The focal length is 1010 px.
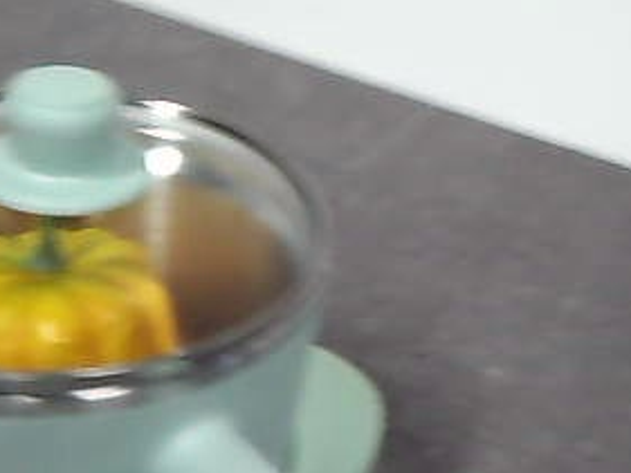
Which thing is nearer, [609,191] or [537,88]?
[609,191]

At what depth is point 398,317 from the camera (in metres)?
0.538

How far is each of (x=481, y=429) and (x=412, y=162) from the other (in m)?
0.264

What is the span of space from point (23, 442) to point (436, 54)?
0.563 meters

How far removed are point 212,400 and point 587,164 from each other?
0.505m

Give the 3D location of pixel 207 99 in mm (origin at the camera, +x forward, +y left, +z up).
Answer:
(734, 75, 97)

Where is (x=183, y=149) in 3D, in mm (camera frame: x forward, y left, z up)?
(363, 46, 30)

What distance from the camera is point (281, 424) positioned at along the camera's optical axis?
1.042 feet

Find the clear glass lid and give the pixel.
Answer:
[39,225]

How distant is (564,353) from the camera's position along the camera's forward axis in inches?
20.68

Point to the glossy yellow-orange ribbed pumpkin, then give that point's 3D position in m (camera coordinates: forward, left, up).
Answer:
[46,308], at (0.338, 0.086, -0.023)

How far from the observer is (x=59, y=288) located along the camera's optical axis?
34.4cm

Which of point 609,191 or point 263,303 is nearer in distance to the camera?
point 263,303

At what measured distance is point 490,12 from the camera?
72.8cm

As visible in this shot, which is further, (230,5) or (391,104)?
(230,5)

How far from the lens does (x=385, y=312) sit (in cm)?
54.1

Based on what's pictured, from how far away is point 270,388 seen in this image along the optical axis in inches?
11.63

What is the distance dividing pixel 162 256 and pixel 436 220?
0.951 feet

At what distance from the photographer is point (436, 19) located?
2.465 feet
